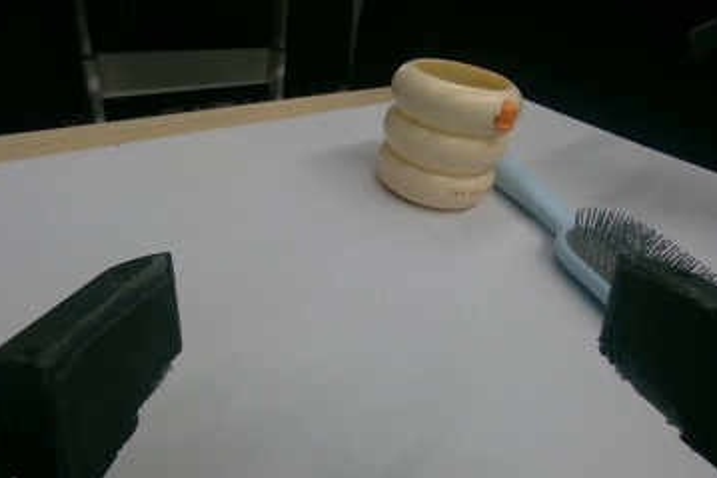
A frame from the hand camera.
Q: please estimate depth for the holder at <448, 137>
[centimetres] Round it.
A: 32
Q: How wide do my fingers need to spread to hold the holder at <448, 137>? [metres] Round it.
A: 0.10
